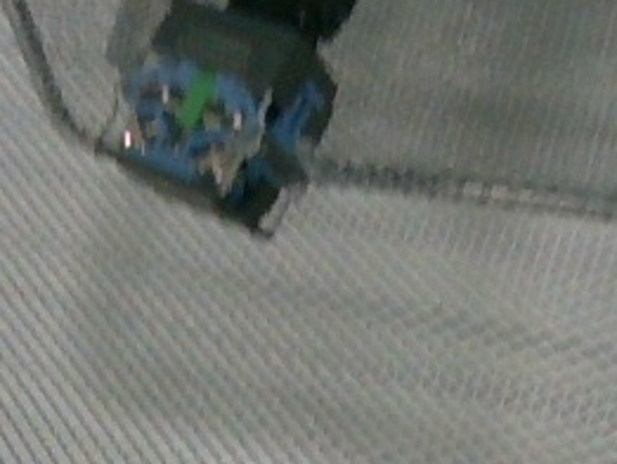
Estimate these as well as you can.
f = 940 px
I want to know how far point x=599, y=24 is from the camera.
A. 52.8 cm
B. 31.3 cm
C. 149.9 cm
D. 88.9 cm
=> B. 31.3 cm
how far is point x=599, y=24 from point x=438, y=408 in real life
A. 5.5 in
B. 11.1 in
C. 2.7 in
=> A. 5.5 in
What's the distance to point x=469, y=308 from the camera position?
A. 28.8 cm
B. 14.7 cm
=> A. 28.8 cm
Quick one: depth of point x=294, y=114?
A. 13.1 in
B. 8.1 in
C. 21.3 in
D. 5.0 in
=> B. 8.1 in
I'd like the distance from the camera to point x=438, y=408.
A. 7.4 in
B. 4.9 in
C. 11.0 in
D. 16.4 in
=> C. 11.0 in
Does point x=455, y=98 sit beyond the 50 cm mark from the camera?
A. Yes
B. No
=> B. No
